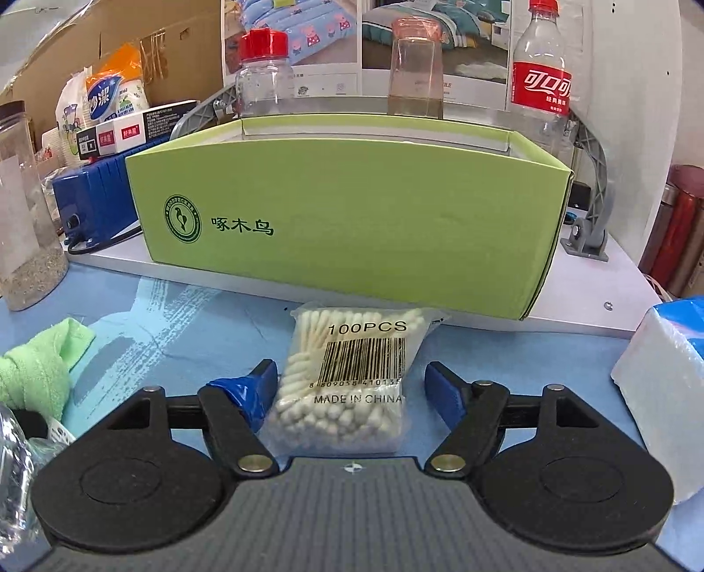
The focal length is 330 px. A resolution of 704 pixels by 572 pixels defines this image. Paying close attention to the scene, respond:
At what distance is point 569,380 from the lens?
0.489ft

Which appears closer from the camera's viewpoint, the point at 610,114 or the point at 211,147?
the point at 211,147

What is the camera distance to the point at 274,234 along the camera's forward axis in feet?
0.601

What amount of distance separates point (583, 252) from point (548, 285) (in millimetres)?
77

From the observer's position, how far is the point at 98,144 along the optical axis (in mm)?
270

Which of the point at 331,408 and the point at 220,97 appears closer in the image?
the point at 331,408

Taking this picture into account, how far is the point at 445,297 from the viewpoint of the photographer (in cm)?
17.4

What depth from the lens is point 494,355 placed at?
0.554 feet

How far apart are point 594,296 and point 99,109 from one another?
71.6cm

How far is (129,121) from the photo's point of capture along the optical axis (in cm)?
27.2

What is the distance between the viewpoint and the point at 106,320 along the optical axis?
0.195 metres

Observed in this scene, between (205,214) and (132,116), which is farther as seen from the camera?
(132,116)

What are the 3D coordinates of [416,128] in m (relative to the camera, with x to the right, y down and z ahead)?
(0.058, -0.141, 0.267)

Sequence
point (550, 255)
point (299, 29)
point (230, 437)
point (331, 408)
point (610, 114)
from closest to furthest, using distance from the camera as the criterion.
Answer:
point (230, 437) < point (331, 408) < point (550, 255) < point (610, 114) < point (299, 29)

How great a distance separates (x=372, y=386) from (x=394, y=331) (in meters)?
0.030

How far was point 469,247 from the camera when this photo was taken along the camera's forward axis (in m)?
0.153

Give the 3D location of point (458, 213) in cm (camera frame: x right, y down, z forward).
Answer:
(5.0, -3.4, 14.5)

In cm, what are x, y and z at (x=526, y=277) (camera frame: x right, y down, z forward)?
(8.9, -0.5, 15.2)

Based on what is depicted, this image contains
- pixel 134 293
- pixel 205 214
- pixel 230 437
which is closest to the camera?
pixel 230 437

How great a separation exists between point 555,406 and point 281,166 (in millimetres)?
156

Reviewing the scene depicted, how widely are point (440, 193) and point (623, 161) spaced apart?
0.297 m

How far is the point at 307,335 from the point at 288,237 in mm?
69

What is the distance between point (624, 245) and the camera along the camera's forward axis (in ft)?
0.848
